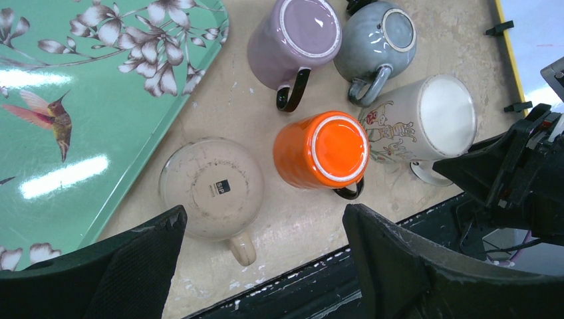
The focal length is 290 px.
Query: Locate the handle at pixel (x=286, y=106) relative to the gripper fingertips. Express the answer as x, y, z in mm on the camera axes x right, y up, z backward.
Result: (9, 90, -184)
